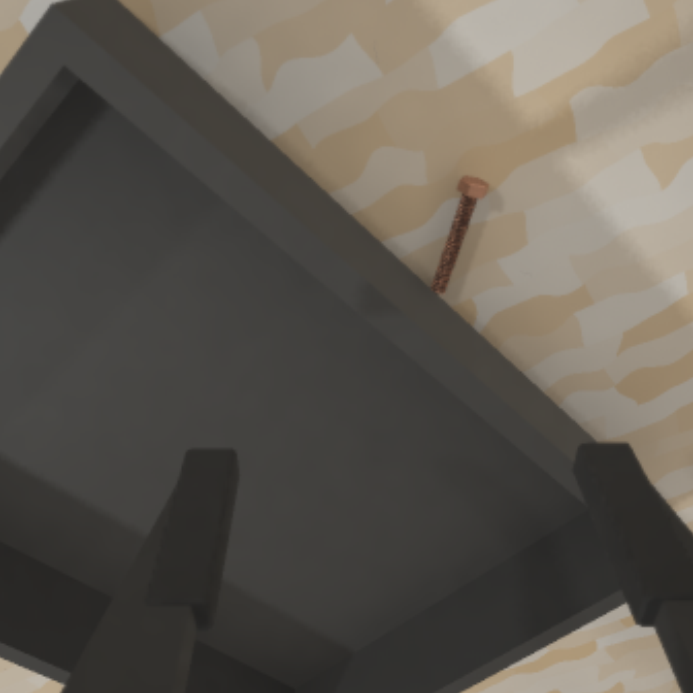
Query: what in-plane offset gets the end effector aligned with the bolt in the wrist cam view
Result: Right by 0.016 m / up by 0.019 m
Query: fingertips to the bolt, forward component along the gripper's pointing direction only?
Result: Approx. 0.054 m
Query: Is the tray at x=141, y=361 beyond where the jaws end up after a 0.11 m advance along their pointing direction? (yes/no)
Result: No
